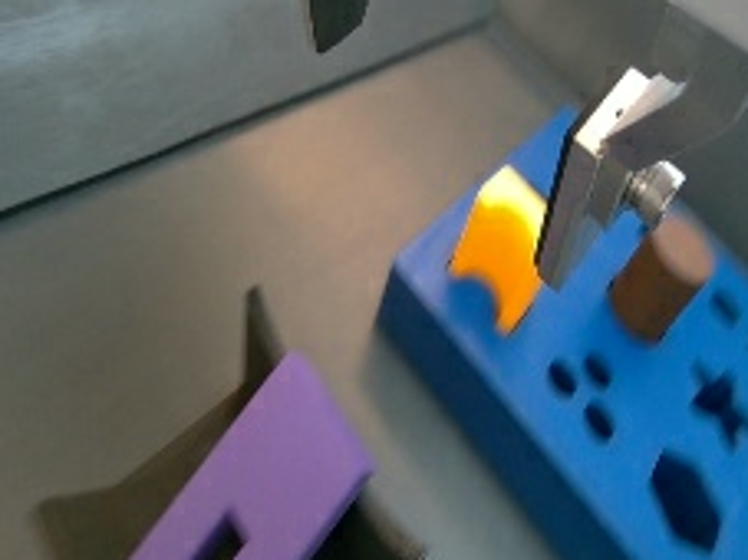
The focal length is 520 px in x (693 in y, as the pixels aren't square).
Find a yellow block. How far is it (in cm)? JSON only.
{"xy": [495, 245], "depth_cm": 30.7}
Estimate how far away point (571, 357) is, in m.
0.311
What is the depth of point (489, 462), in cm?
31.1
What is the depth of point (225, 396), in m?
0.284
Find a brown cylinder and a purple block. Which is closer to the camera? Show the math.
Brown cylinder: pixel (673, 261), depth ≈ 30.2 cm
Purple block: pixel (291, 466), depth ≈ 21.2 cm
Compare the depths: 21.2 < 30.2
Answer: purple block
